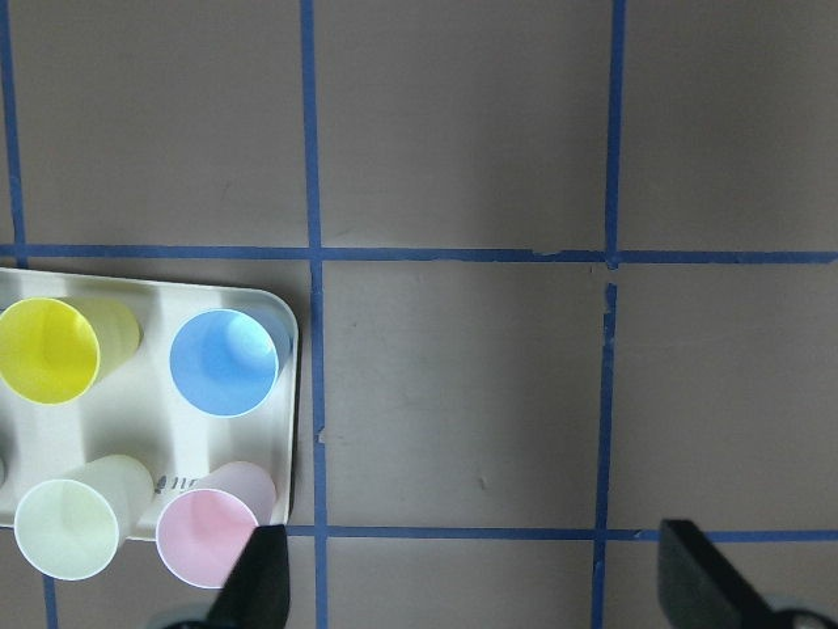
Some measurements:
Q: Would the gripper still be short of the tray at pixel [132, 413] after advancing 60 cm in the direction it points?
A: no
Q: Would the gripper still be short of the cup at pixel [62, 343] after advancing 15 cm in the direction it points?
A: yes
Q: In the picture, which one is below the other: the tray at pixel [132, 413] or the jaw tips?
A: the jaw tips
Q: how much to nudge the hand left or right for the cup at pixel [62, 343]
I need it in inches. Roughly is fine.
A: left 12 in
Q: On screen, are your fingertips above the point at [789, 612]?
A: yes
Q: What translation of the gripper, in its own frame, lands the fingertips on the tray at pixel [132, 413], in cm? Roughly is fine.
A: left 26 cm, then down 6 cm, then forward 34 cm
